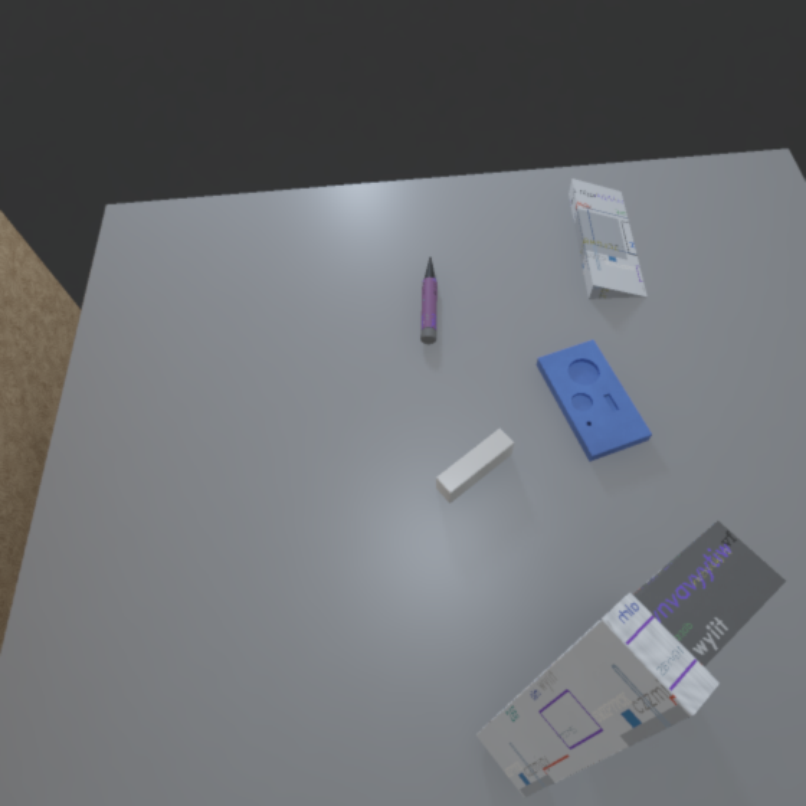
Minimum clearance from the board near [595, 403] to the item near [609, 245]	2 in
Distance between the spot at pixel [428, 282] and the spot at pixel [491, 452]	8 in
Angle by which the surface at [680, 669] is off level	16 degrees
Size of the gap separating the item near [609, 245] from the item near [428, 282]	6 in
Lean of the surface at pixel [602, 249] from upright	69 degrees
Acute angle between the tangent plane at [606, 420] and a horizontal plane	0 degrees
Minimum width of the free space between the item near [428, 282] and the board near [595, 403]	4 in
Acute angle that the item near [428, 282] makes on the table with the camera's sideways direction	88 degrees
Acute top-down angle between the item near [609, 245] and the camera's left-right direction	89 degrees
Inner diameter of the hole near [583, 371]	1 in
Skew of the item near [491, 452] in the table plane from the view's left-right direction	39 degrees
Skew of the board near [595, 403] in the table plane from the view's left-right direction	70 degrees
